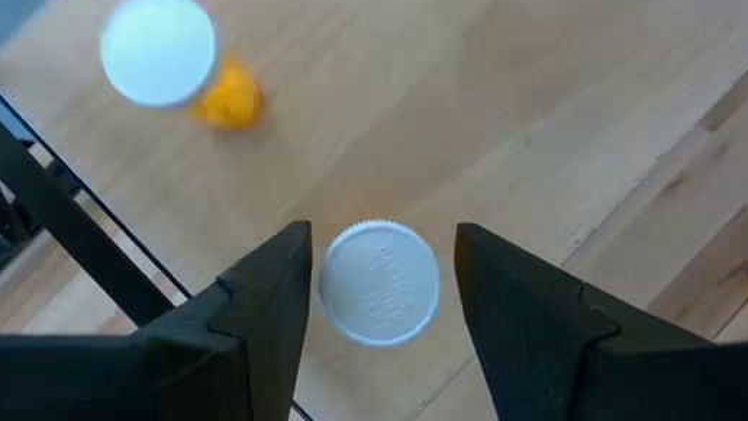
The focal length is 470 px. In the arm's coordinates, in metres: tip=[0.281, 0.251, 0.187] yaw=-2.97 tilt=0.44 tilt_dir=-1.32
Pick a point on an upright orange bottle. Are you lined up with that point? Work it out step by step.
Upright orange bottle: pixel (379, 282)
Where the gripper would land: (393, 245)
Offset right in the picture ≈ -0.003 m
Offset up in the picture ≈ -0.008 m
Picture right, in the arm's axes = (cos(yaw), sin(yaw)) = (cos(-2.97), sin(-2.97)) = (-0.985, -0.171)
Picture up, in the arm's axes = (-sin(yaw), cos(yaw)) = (0.171, -0.985)
Move = offset right × picture right + offset up × picture up = -0.003 × (-0.985, -0.171) + (-0.008) × (0.171, -0.985) = (0.002, 0.008) m
Goal = tip + move = (0.281, 0.251) + (0.002, 0.008) = (0.283, 0.259) m
Distance to move = √(0.002² + 0.008²) = 0.008 m
Lined up (within 0.02 m)? 0.008 < 0.02, so yes
